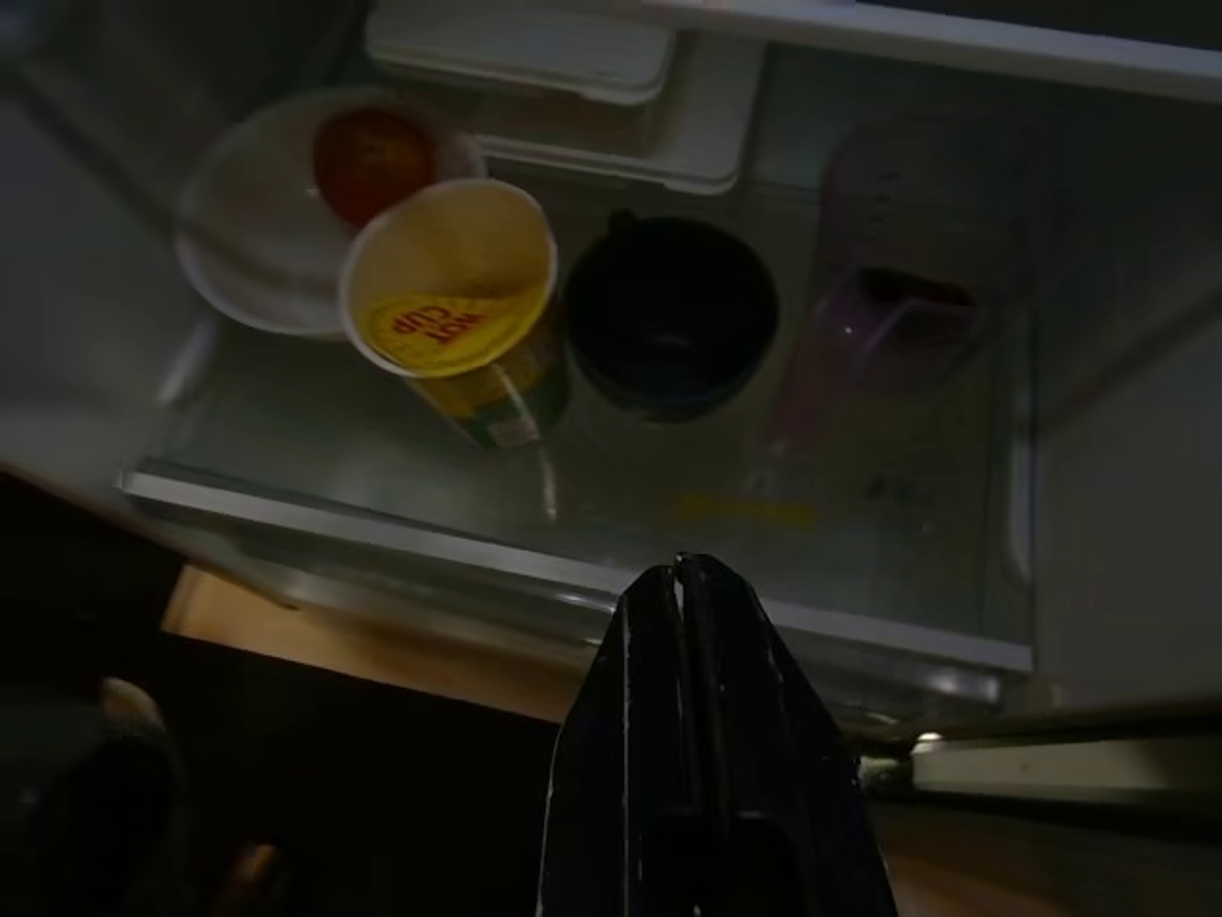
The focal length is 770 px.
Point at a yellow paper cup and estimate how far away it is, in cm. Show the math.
Location: (461, 316)
Opposite edges: (344, 324), (547, 307)
Size in pixels = √((547 - 344)² + (324 - 307)²) = 204 px
Real size ≈ 8.0 cm
Depth = focal length × real size / size in pixels = 770 × 8.0 / 204 = 30.2 cm
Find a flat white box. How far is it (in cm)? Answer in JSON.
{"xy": [573, 79], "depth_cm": 35.5}
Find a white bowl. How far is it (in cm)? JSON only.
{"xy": [258, 239], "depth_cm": 38.1}
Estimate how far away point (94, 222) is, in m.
0.339
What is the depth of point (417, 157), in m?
0.372
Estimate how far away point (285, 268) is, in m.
0.381
